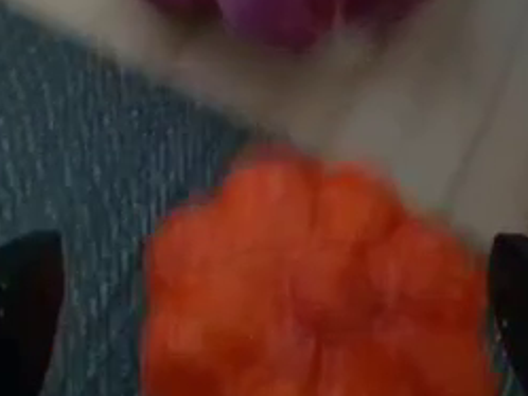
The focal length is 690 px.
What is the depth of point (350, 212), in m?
0.144
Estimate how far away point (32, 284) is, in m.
0.091
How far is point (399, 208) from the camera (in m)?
0.150
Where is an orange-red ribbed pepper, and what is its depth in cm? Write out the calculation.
Location: (312, 335)
Edge pixels: (142, 328), (489, 352)
Apparent size = √((489 − 142)² + (352 − 328)²) = 348 px
Physical size ≈ 7.2 cm
Depth = focal length × physical size ÷ apparent size = 690 × 7.2 ÷ 348 = 14.3 cm
